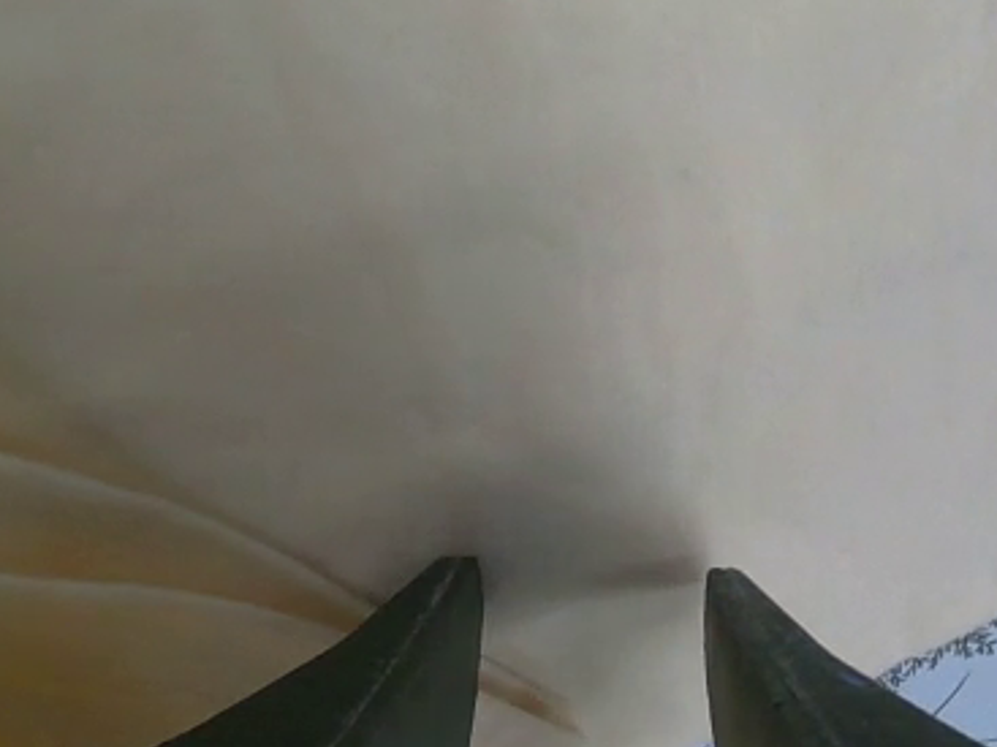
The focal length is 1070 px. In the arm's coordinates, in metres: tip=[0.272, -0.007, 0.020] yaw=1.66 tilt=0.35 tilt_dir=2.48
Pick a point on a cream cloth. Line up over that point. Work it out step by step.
Cream cloth: at (895, 205)
Spot straight below the gripper: (580, 563)
Gap right in the image: about 0.040 m
Gap up in the image: about 0.051 m
Image right, in the arm's axes = (cos(yaw), sin(yaw)) = (cos(1.66), sin(1.66)) = (-0.089, 0.996)
Image up, in the arm's axes = (-sin(yaw), cos(yaw)) = (-0.996, -0.089)
Move = gap right * image right + gap up * image up = 0.040 * (-0.089, 0.996) + 0.051 * (-0.996, -0.089) = (-0.054, 0.035) m
New position = tip + move = (0.272, -0.007) + (-0.054, 0.035) = (0.218, 0.028) m
Distance to move = sqrt((-0.054)^2 + 0.035^2) = 0.064 m
Already lined up (within 0.02 m)? 0.064 >= 0.02, so no
